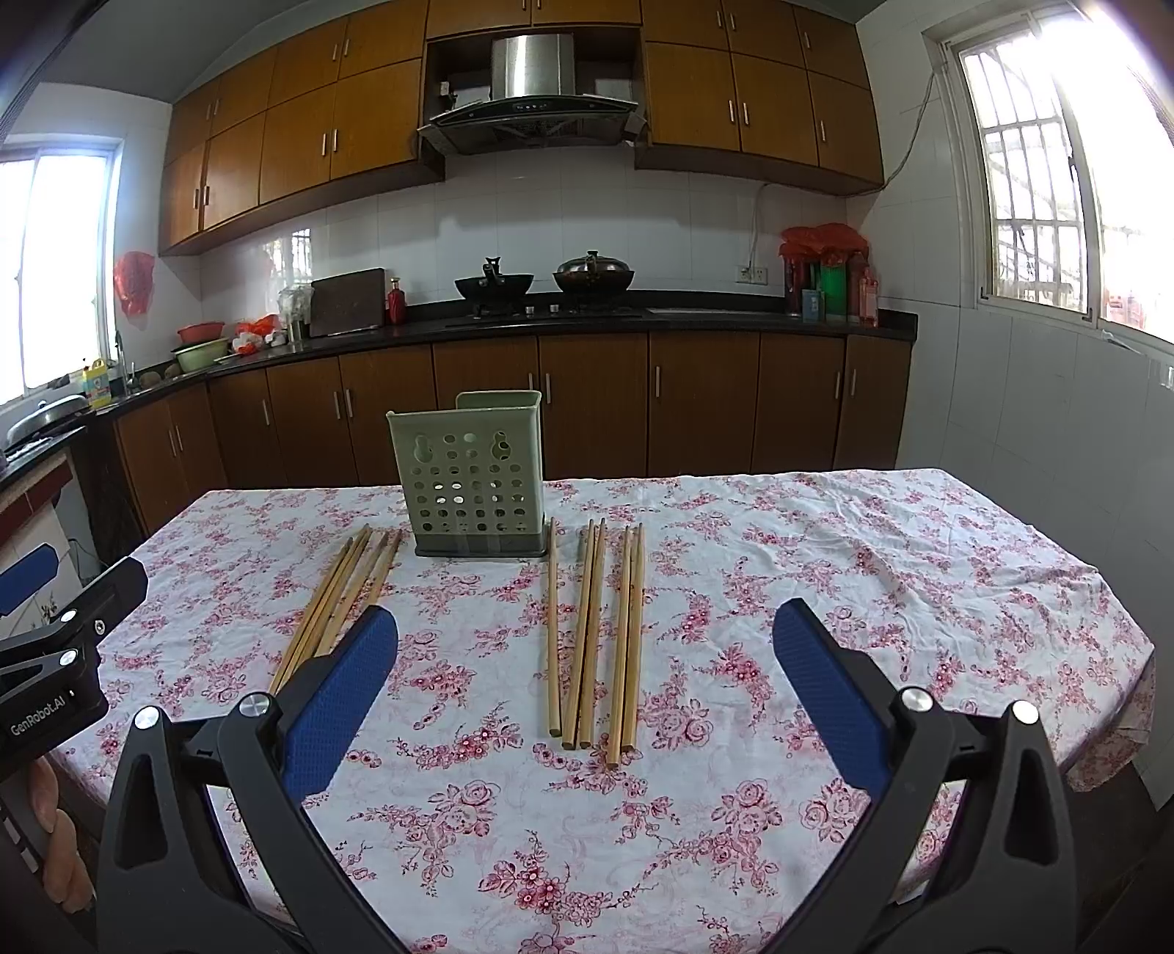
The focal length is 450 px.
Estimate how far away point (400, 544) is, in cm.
43.9
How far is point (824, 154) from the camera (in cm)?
138.2
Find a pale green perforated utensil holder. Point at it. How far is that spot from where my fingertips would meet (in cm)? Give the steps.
Where the fingertips would meet: at (590, 601), depth ≈ 12.9 cm
Pale green perforated utensil holder: at (473, 478), depth ≈ 38.9 cm
Forward = object depth − fingertip depth = 38.9 − 12.9 = 26.0 cm
Right of the fingertips ≈ -10.0 cm
Down from the fingertips ≈ -3.5 cm
Total distance = √(forward² + right² + down²) = √(26.0² + (-10.0)² + (-3.5)²) = 28.1 cm
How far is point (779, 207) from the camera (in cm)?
180.8
